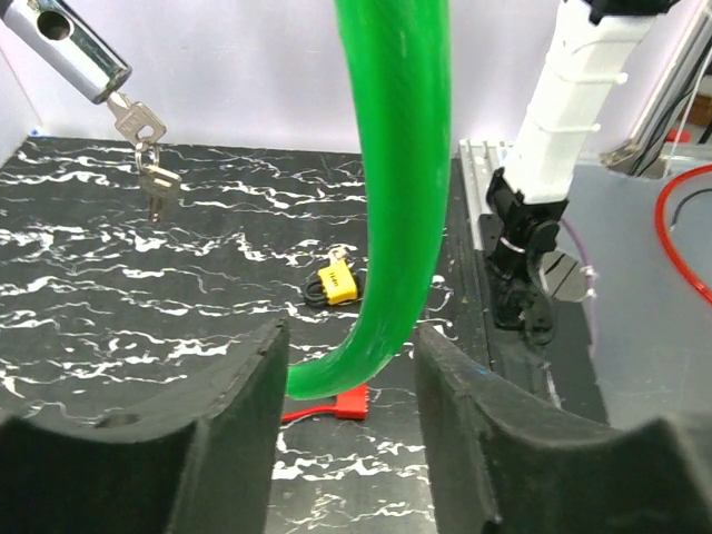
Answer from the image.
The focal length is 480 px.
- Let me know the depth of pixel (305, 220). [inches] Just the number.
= 27.6
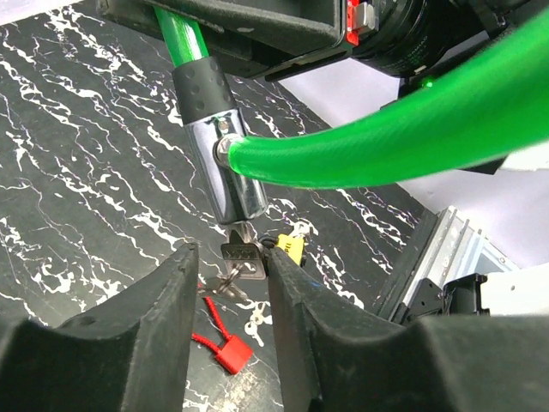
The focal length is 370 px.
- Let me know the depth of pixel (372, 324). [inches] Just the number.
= 2.9
